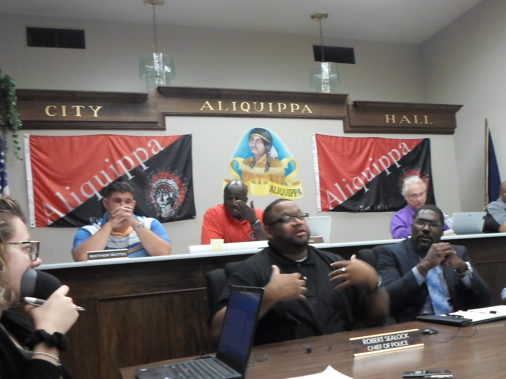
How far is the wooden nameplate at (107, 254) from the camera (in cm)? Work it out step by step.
Endpoints: (87, 255), (128, 252)
Real span ≈ 21.7 cm
Apparent span = sqrt((128 - 87)^2 + (255 - 252)^2) = 41 px
Focal length ≈ 520 px
Depth = focal length * real span / apparent span = 520 * 21.7 / 41 = 275.2 cm
